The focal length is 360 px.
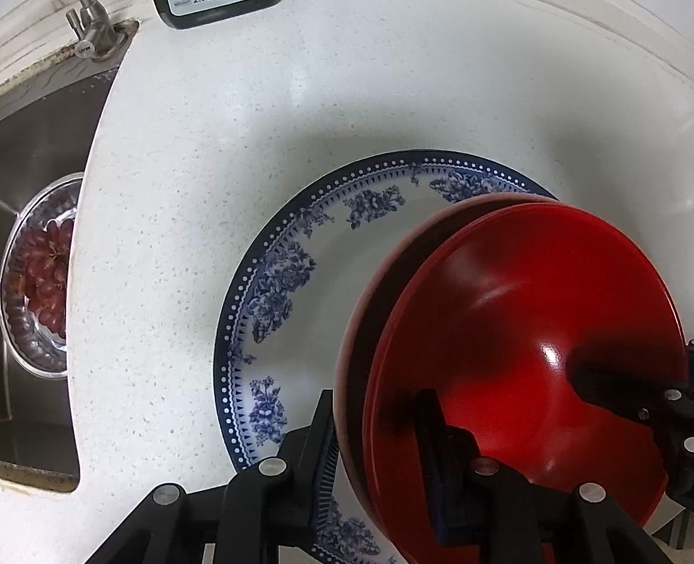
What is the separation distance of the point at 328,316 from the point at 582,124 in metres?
0.244

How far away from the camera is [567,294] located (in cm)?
11.0

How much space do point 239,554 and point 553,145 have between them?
0.877ft

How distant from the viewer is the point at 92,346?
0.153m

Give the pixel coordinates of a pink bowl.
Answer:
[350, 332]

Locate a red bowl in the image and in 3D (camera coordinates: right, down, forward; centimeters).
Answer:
[528, 355], at (7.0, 2.8, 12.3)

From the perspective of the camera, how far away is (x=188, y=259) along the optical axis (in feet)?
0.549

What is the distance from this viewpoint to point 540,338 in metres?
0.121

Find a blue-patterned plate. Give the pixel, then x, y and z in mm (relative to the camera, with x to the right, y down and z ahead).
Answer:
[290,287], at (-23, 2, 145)

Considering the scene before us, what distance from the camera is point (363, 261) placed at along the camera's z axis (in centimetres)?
15.6

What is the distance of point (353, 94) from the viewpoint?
0.198 meters

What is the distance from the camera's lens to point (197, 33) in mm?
206

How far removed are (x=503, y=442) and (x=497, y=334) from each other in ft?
0.153

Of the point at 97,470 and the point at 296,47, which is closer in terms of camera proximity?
the point at 97,470

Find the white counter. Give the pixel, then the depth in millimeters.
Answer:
(179, 205), 174 millimeters

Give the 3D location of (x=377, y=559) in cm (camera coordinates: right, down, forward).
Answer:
(1.0, 11.8, 11.9)

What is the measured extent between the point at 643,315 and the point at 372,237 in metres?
0.116

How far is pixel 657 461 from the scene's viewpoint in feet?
0.252

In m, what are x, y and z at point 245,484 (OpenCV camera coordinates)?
(-0.024, 0.045, 0.069)

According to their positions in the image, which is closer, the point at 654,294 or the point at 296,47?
the point at 654,294

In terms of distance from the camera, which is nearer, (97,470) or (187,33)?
(97,470)
